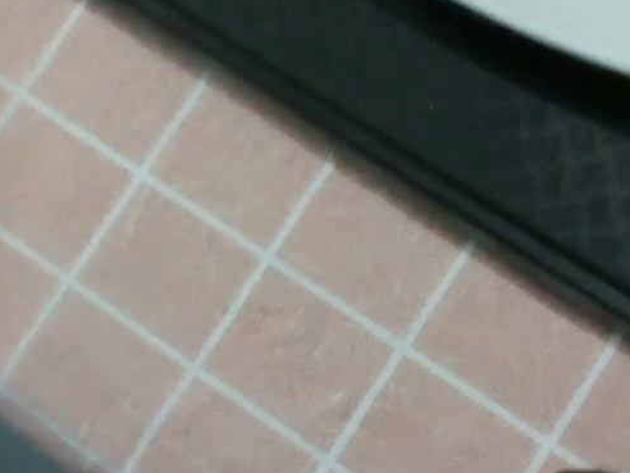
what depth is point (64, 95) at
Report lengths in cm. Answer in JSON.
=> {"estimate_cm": 37.0}
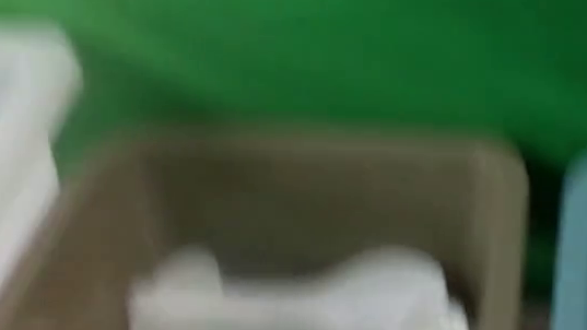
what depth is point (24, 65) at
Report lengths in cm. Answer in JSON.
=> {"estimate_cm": 47.8}
